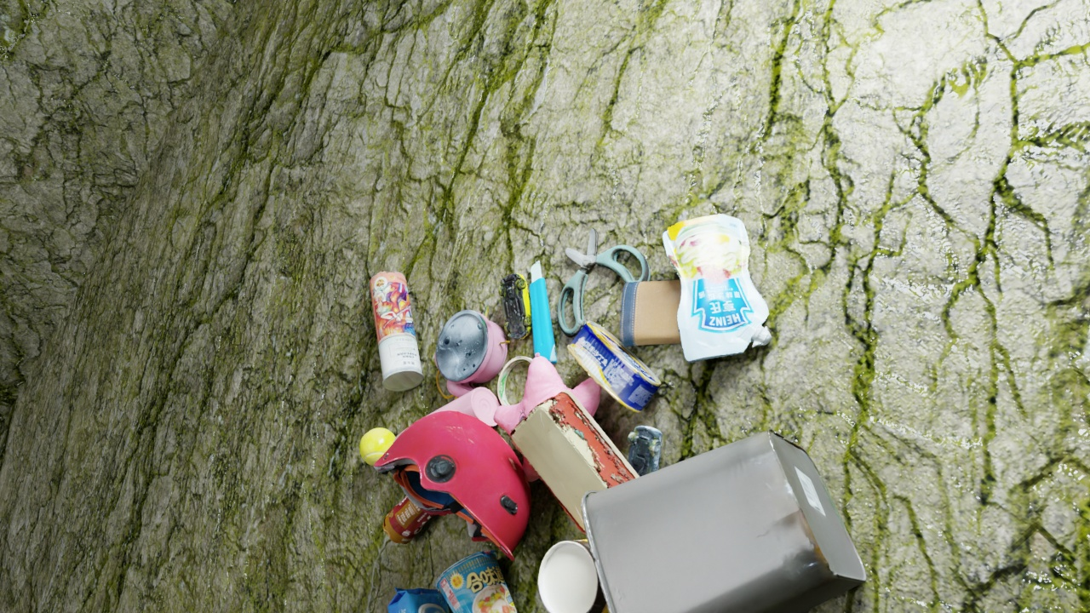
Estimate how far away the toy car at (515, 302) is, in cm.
123.2
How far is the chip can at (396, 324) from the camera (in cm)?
139.8
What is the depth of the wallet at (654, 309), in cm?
104.1
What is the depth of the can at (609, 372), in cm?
105.0
